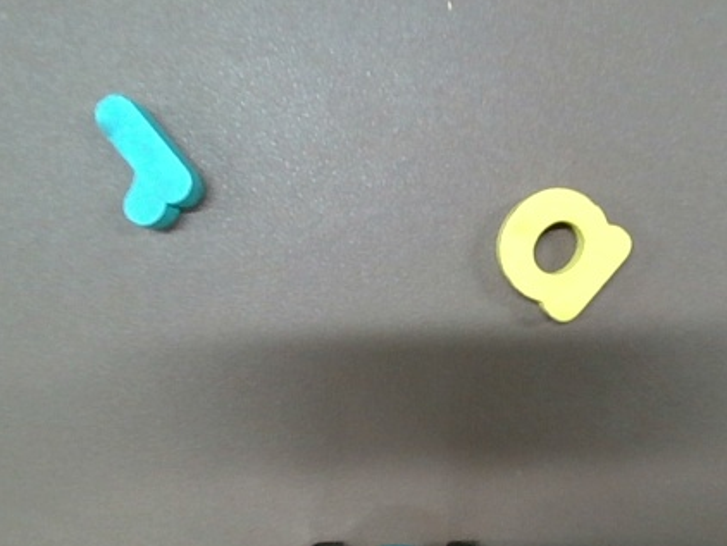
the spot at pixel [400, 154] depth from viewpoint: 15 cm
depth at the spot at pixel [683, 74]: 14 cm
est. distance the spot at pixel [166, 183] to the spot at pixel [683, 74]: 11 cm
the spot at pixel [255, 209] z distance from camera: 15 cm
